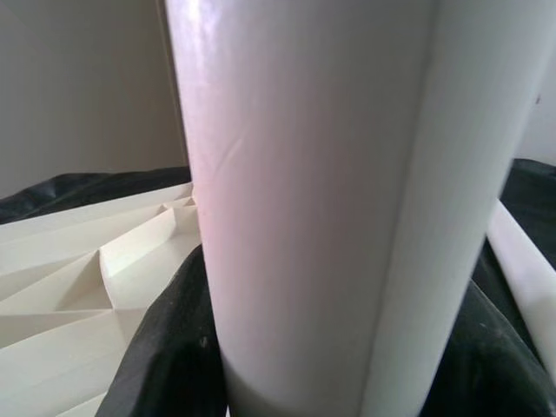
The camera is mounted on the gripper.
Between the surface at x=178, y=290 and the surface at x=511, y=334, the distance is 0.060 m.
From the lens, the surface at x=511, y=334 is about 0.061 m away.
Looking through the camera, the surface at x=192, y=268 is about 0.071 m away.
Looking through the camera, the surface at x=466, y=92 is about 0.044 m away.
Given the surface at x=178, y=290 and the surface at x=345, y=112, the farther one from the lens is the surface at x=178, y=290.
